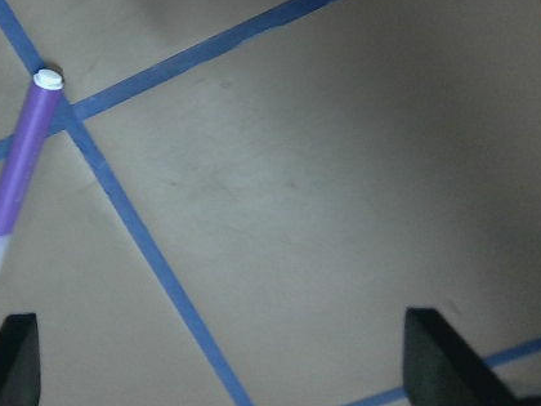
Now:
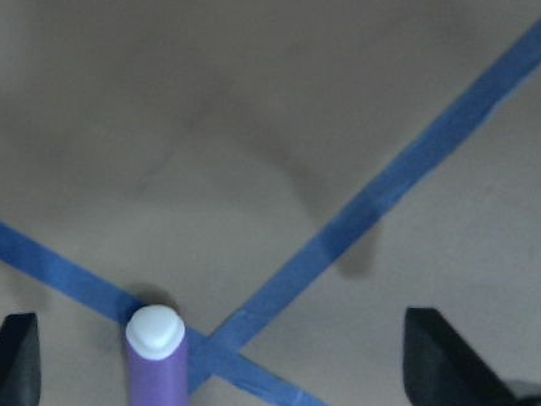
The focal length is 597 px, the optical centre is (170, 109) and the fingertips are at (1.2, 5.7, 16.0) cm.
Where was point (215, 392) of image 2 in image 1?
[62, 141]
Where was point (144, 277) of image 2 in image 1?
[54, 54]
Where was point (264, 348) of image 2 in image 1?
[96, 125]
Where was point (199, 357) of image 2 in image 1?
[61, 115]
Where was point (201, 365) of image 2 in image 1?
[61, 121]
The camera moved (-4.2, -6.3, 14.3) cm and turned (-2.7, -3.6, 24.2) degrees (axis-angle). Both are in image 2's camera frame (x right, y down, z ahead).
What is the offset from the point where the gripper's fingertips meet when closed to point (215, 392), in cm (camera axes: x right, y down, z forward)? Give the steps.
Match in image 1: (62, 141)
Lens distortion: small
Without the rotation = (62, 141) rotated by (2.7, 3.6, -24.2) degrees = (116, 147)
Shift in y = 147 - 392 = -245 px
Pixels from centre = 147 - 109 = 38 px
Depth = (focal length * move down - pixels from centre * move ahead) / shift = (597 * (-6.3) - 38 * 14.3) / (-245) = (-3761.1 - 543.4) / (-245) = -4304.5 / (-245) = 17.6 cm
Right of the camera = (x - centre x) * depth / focal length = (215 - 170) * 17.6 / 597 = 1.3 cm
Down from the camera = (y - centre y) * depth / focal length = (392 - 109) * 17.6 / 597 = 8.3 cm
Offset = (right, down, depth) - fingertips = (1.3, 8.3, 17.6) - (1.2, 5.7, 16.0) = (0.1, 2.6, 1.6) cm
Between the fingers? no
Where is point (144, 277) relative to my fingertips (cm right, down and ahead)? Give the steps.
Match in image 1: (54, 54)
Lens distortion: small
Without the rotation = (54, 54) rotated by (2.7, 3.6, -24.2) degrees = (73, 71)
Shift in y = 71 - 277 = -206 px
Pixels from centre = 71 - 109 = -38 px
Depth = (focal length * move down - pixels from centre * move ahead) / shift = (597 * (-6.3) - (-38) * 14.3) / (-206) = (-3761.1 - (-543.4)) / (-206) = -3217.7 / (-206) = 15.6 cm
Right of the camera = (x - centre x) * depth / focal length = (144 - 170) * 15.6 / 597 = -0.7 cm
Down from the camera = (y - centre y) * depth / focal length = (277 - 109) * 15.6 / 597 = 4.4 cm
Offset = (right, down, depth) - fingertips = (-0.7, 4.4, 15.6) - (1.2, 5.7, 16.0) = (-1.9, -1.3, -0.4) cm
Between the fingers? maybe
